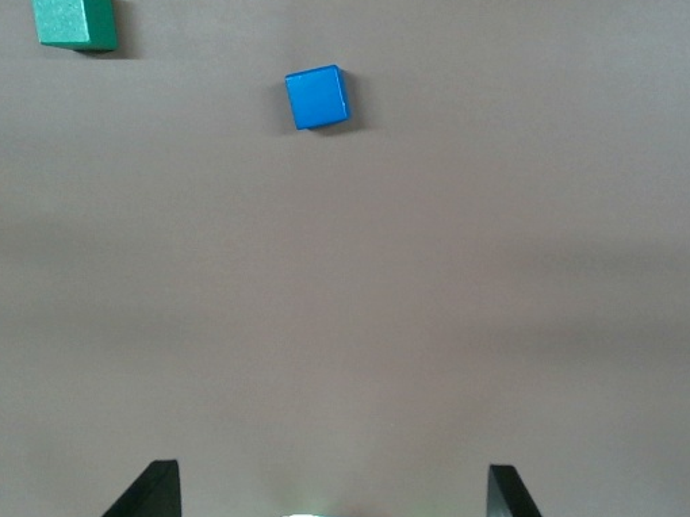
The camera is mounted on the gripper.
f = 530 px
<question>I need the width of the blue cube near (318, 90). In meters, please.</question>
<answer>0.051 meters</answer>
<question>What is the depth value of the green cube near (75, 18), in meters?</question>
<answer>0.466 meters</answer>
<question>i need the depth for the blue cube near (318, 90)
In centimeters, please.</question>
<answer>47.7 centimeters</answer>
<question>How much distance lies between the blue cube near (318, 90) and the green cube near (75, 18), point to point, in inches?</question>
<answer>8.9 inches</answer>
